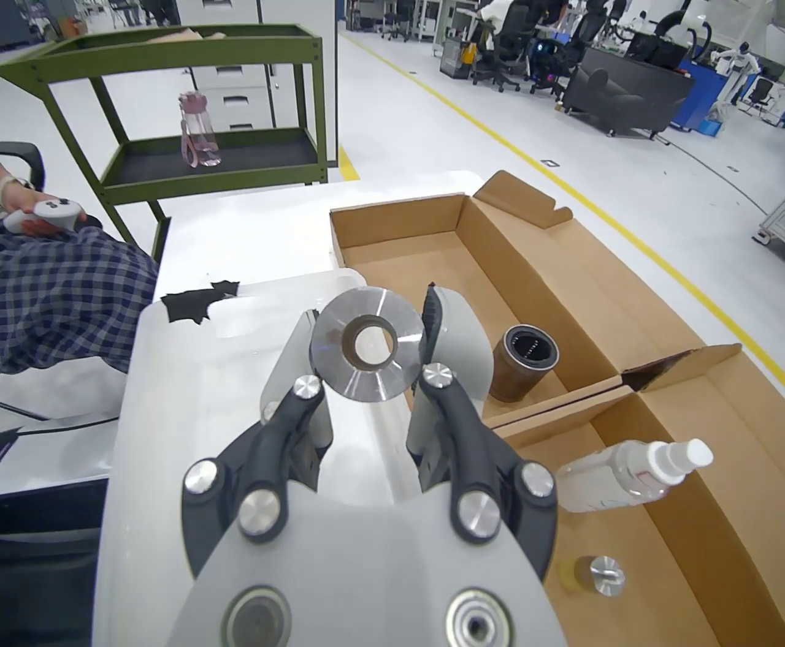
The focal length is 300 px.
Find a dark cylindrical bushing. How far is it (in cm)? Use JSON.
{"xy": [524, 361], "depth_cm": 26.2}
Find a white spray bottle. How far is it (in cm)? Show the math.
Position in the image: (631, 475)
Edge pixels: (630, 440), (640, 505)
Apparent size = sqrt((640 - 630)^2 + (505 - 440)^2) = 66 px
True size ≈ 4.2 cm
Distance = focal length * true size / apparent size = 300 * 4.2 / 66 = 19.1 cm
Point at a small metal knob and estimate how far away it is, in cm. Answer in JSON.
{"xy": [599, 575], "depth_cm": 18.3}
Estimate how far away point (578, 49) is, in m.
3.276
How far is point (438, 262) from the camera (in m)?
0.442
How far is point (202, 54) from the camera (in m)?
0.641
